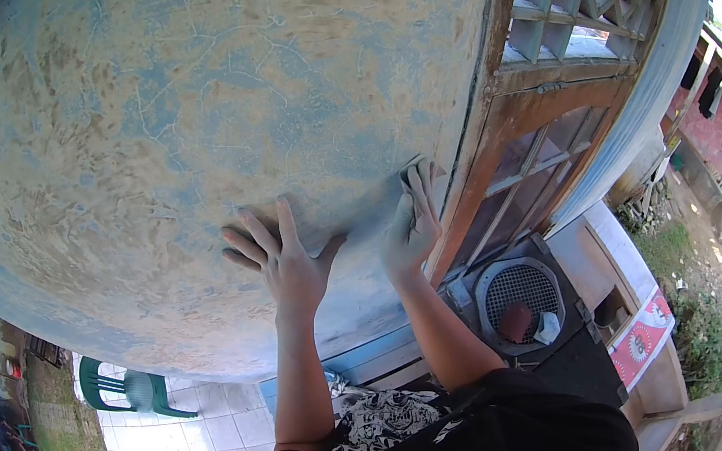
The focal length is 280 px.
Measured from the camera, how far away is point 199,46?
0.138 m

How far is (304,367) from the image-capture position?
349 millimetres

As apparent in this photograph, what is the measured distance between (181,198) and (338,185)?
17.7 cm

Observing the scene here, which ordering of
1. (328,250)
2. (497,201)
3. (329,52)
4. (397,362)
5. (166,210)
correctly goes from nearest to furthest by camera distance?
(329,52) → (166,210) → (328,250) → (497,201) → (397,362)

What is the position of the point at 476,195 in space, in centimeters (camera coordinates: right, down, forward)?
(22.6, -5.8, 51.6)

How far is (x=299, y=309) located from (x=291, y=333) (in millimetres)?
37

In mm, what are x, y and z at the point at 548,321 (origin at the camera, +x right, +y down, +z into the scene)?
(595, 312, 715)

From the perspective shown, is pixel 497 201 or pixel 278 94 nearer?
pixel 278 94

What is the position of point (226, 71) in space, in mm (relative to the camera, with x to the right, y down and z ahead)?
(-98, -109, 164)

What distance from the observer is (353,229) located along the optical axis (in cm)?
42.2

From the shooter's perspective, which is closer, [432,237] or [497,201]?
[432,237]

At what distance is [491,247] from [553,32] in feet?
3.974

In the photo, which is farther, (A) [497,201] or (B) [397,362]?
(B) [397,362]

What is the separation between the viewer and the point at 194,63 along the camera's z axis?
0.481 feet

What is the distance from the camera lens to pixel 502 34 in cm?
22.2

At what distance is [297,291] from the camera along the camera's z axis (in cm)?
35.3

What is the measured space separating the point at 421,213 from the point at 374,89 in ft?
0.551

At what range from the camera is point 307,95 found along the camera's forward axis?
213 millimetres

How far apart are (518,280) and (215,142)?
0.935 meters

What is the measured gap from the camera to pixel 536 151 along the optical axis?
0.470 meters

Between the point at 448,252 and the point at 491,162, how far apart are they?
1.083ft

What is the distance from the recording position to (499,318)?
2.566 ft

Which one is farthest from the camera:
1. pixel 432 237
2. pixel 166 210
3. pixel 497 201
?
pixel 497 201
